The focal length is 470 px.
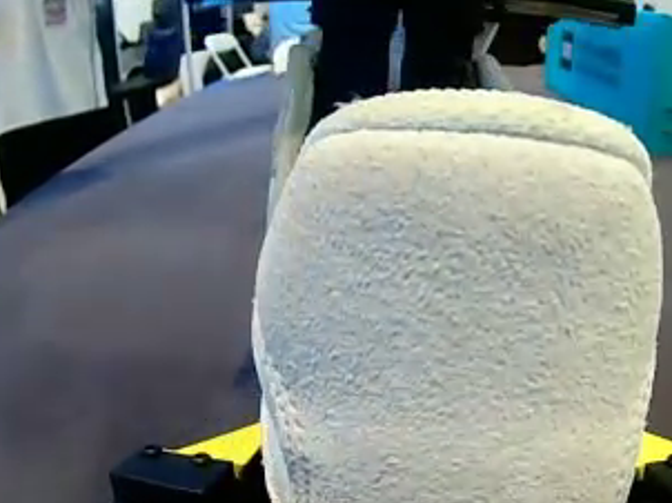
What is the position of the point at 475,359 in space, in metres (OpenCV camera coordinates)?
(0.017, 0.014, 0.056)

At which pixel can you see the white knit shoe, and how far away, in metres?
[457, 308], 0.058 metres

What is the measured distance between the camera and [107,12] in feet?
8.185

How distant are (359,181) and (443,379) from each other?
29mm

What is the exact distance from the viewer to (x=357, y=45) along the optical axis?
4.84 inches

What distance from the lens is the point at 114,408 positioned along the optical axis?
172mm

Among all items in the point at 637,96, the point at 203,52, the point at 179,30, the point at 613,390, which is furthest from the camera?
the point at 203,52

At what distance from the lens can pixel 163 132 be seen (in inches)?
23.24

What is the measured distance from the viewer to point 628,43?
36.7 cm

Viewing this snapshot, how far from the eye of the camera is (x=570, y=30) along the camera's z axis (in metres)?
0.523

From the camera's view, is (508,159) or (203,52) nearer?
(508,159)

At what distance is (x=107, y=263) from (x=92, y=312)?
2.15 inches

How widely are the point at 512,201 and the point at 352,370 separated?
0.101 ft

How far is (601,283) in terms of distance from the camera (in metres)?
0.054

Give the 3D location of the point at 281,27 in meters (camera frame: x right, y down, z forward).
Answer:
(-0.439, -1.528, 2.985)

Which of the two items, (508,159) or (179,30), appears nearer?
(508,159)

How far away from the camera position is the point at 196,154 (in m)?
0.466
